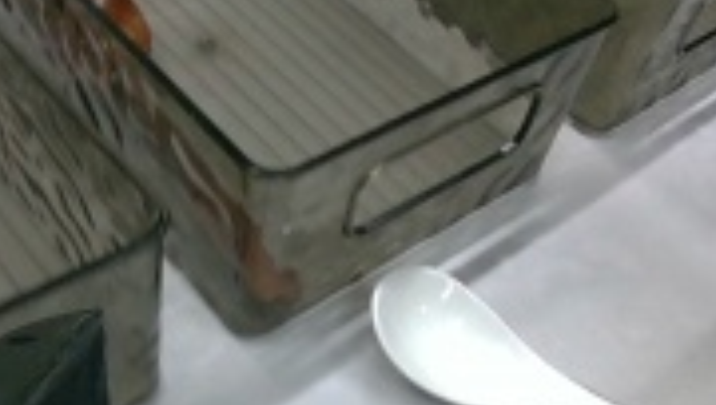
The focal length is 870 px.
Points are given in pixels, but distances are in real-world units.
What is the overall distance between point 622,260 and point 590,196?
3.3 cm

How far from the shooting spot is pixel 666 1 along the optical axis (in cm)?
32.7

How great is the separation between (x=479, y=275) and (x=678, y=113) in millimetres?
148

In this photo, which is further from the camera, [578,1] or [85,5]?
[578,1]

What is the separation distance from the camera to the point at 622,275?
322 millimetres

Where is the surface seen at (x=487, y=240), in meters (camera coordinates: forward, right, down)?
(0.322, 0.048, 0.015)

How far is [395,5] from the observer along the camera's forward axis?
15.12 inches

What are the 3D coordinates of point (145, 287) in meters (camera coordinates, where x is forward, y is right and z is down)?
(0.211, -0.052, 0.021)

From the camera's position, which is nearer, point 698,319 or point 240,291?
point 240,291

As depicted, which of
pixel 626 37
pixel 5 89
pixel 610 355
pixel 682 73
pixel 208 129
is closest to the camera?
pixel 208 129

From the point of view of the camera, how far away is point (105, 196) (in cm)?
22.8

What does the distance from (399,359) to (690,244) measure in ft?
0.477

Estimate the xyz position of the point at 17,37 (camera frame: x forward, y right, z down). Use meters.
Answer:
(0.306, -0.118, -0.056)

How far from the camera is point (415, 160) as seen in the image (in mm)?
341

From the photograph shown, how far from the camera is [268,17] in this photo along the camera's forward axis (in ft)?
1.273

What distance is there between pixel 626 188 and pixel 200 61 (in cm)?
18.1

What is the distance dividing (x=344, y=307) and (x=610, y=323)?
0.096 metres

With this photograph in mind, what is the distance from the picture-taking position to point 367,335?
285 millimetres

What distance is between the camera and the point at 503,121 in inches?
14.15

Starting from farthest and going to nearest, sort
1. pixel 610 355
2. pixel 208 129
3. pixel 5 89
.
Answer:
pixel 610 355, pixel 5 89, pixel 208 129

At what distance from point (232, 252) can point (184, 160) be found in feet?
0.096

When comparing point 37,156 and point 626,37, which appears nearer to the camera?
point 37,156

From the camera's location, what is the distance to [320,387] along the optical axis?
0.268m
